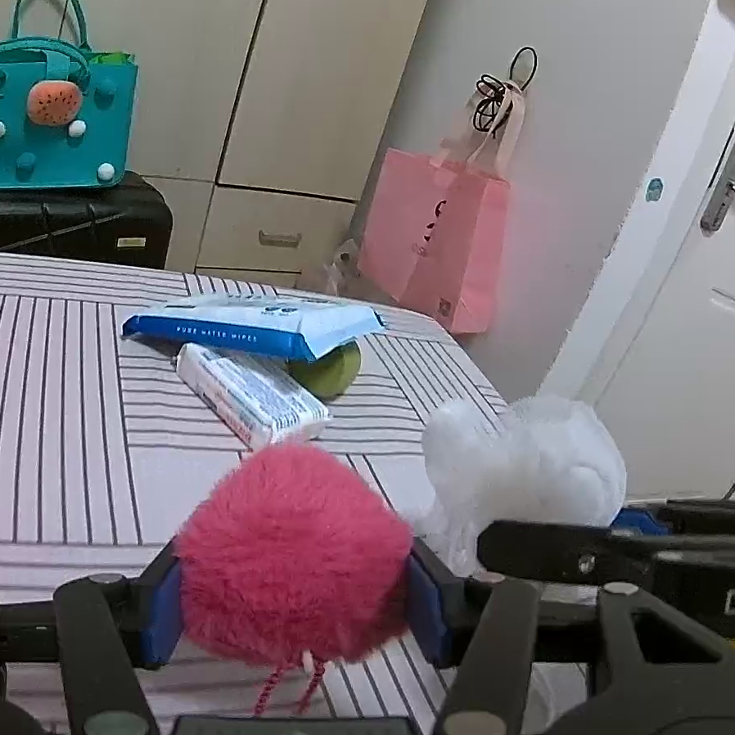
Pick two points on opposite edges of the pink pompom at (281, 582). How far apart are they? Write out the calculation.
Real size ≈ 5.6 cm
Edges: (208, 649), (378, 495)
Size in the image = √((378 - 208)² + (649 - 495)²) = 229 px
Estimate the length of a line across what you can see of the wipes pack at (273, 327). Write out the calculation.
Real size ≈ 14.2 cm
Edges: (124, 323), (373, 331)
Size in the image = √((373 - 124)² + (331 - 323)²) = 249 px
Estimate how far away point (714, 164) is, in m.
0.70
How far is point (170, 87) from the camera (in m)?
0.99
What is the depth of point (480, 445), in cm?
18.7
